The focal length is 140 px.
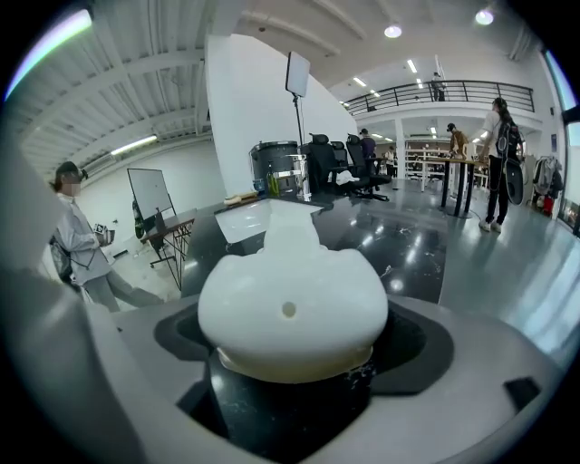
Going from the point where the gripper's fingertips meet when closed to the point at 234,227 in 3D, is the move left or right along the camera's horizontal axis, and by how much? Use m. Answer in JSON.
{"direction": "left", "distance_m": 0.154}

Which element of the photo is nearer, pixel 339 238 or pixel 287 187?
pixel 339 238

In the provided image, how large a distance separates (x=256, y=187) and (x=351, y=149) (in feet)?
5.950

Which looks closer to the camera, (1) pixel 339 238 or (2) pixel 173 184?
(1) pixel 339 238

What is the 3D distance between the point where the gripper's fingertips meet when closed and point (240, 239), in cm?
21.6

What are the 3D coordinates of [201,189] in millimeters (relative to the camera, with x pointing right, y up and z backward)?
(-3002, 1302, -4068)

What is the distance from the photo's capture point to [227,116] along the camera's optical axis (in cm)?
107.4

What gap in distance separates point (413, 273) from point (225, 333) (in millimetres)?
188

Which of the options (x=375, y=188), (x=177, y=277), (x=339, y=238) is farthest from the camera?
(x=375, y=188)

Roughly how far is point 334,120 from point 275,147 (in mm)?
2474

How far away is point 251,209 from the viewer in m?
0.575

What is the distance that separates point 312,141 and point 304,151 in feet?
0.665

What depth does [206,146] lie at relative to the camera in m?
3.748

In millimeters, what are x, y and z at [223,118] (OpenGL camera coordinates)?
(-666, 1096, -1061)

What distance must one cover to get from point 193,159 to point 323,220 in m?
5.171

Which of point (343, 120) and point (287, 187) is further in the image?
point (343, 120)

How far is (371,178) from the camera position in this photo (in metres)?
1.746

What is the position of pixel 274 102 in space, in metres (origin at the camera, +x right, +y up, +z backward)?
(-0.243, 1.876, -1.610)

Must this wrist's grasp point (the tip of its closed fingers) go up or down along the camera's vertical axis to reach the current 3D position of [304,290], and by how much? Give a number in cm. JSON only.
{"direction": "up", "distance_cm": 2.6}

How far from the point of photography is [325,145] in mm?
1862

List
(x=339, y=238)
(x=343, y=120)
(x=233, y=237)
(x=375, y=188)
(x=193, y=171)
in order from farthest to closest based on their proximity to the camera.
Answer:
(x=193, y=171)
(x=343, y=120)
(x=375, y=188)
(x=233, y=237)
(x=339, y=238)

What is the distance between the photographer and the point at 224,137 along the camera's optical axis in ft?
3.737

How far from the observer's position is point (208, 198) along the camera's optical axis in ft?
14.031

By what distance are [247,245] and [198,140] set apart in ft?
16.986

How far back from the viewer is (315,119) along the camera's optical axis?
2.358 metres

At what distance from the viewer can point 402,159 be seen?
409.8cm

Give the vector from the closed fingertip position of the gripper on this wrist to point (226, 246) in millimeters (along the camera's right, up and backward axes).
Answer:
(-130, 15, -167)
